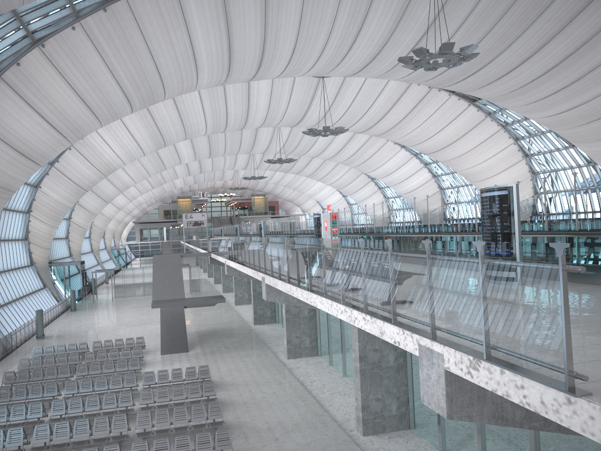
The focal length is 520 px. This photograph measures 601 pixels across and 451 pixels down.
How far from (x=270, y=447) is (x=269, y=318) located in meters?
20.4

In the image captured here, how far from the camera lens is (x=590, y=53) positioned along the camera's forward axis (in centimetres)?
3296

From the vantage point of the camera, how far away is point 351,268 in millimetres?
7851

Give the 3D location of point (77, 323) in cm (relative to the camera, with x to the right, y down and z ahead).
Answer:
(-1650, 728, 3855)

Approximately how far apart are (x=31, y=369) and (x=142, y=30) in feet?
55.9

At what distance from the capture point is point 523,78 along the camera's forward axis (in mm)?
35691

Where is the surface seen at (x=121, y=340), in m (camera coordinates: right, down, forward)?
(-9.48, 6.07, 27.52)

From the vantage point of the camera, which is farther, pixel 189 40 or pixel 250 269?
pixel 189 40

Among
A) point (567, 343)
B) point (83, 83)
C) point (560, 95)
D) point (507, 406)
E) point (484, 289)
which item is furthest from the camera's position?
point (560, 95)

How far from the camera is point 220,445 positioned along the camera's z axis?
47.3 feet

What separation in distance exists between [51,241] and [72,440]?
34.9 meters

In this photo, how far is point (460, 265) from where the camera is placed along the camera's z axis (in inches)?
194

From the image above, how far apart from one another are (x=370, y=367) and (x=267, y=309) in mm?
20023

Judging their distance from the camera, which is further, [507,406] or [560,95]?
[560,95]

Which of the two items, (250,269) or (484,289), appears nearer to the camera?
(484,289)

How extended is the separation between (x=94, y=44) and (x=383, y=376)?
20296 millimetres

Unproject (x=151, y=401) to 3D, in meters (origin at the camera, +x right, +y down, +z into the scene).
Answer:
(-5.16, 6.12, 18.06)

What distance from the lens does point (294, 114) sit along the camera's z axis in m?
50.0

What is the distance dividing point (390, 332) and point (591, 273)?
4.96 meters

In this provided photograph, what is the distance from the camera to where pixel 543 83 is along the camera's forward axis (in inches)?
1412

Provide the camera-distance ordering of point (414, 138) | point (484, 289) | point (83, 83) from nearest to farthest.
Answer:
1. point (484, 289)
2. point (83, 83)
3. point (414, 138)

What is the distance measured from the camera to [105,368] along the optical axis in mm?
22515

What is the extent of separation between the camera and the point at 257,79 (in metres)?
35.5
